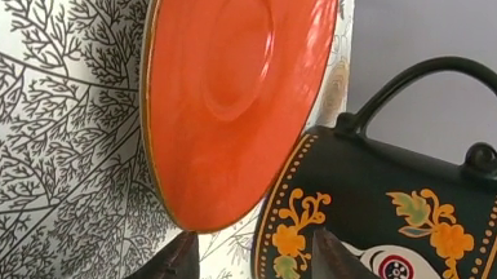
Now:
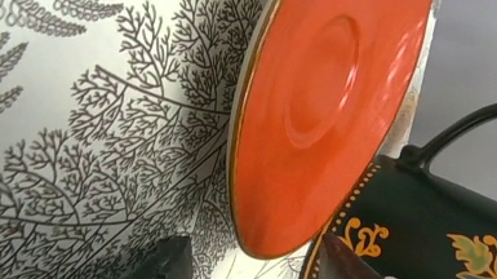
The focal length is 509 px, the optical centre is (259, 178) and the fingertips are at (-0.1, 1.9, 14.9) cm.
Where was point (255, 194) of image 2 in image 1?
[181, 171]
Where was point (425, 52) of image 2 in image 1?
[348, 20]
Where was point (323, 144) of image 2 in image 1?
[250, 115]
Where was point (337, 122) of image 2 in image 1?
[261, 92]
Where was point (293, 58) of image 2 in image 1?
[200, 28]
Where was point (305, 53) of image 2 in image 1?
[212, 23]
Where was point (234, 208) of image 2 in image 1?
[159, 187]
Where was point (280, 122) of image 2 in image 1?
[199, 96]
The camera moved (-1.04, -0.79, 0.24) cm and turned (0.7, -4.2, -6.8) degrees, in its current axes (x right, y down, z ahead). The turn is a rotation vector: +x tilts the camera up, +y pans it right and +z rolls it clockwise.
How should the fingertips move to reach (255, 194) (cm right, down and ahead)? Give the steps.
In image 1: (181, 171)
Lens distortion: small
Without the rotation = (181, 171) rotated by (-0.7, 4.2, 6.8) degrees = (220, 170)
Shift in x = 220 - 255 = -35 px
Pixels from centre = 220 - 259 = -39 px
Depth = (focal length * move right - pixels from centre * move ahead) / shift = (509 * (-1.04) - (-39) * 0.24) / (-35) = (-529.36 - (-9.36)) / (-35) = -520 / (-35) = 14.9 cm
Right of the camera = (x - centre x) * depth / focal length = (255 - 259) * 14.9 / 509 = -0.1 cm
Down from the camera = (y - centre y) * depth / focal length = (194 - 178) * 14.9 / 509 = 0.5 cm
Offset = (right, down, depth) - fingertips = (-0.1, 0.5, 14.9) - (-0.1, 1.9, 14.9) = (0.0, -1.4, 0.0) cm
Between the fingers? maybe
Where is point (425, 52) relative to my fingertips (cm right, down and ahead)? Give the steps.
In image 1: (348, 20)
Lens distortion: small
Without the rotation = (348, 20) rotated by (-0.7, 4.2, 6.8) degrees = (405, 38)
Shift in x = 405 - 425 = -20 px
Pixels from centre = 405 - 259 = 146 px
Depth = (focal length * move right - pixels from centre * move ahead) / shift = (509 * (-1.04) - 146 * 0.24) / (-20) = (-529.36 - 35.04) / (-20) = -564.4 / (-20) = 28.2 cm
Right of the camera = (x - centre x) * depth / focal length = (425 - 259) * 28.2 / 509 = 9.2 cm
Down from the camera = (y - centre y) * depth / focal length = (52 - 178) * 28.2 / 509 = -7.0 cm
Offset = (right, down, depth) - fingertips = (9.2, -7.0, 28.2) - (-0.1, 1.9, 14.9) = (9.3, -8.9, 13.3) cm
Between the fingers? no
